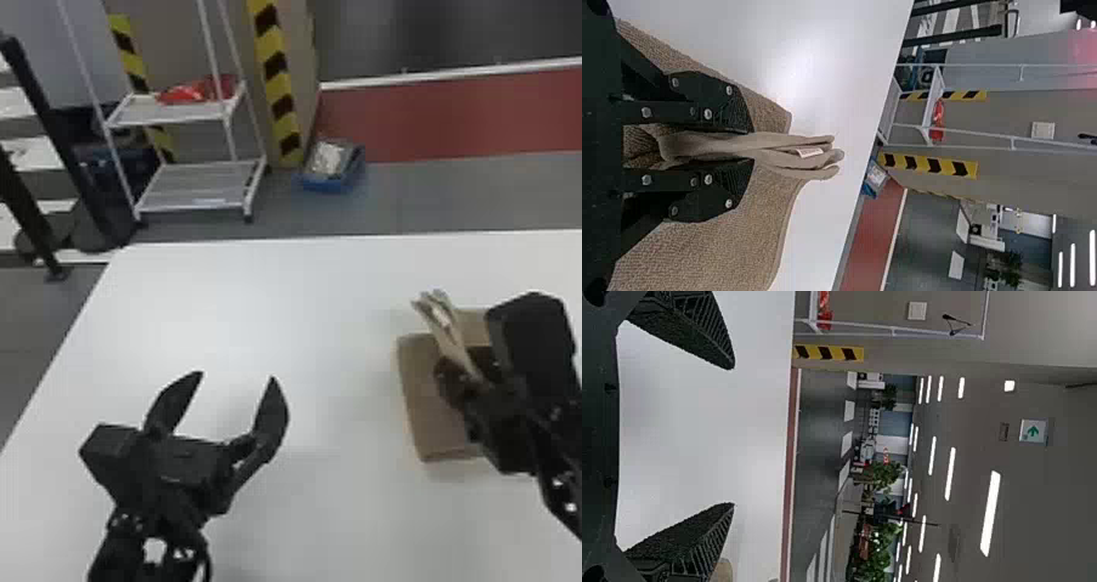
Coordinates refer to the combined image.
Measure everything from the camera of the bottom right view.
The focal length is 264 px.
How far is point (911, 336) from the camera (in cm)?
183.4
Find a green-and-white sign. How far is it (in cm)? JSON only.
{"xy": [1033, 432], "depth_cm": 266.7}
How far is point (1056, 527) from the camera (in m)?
2.442
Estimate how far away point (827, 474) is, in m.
5.346
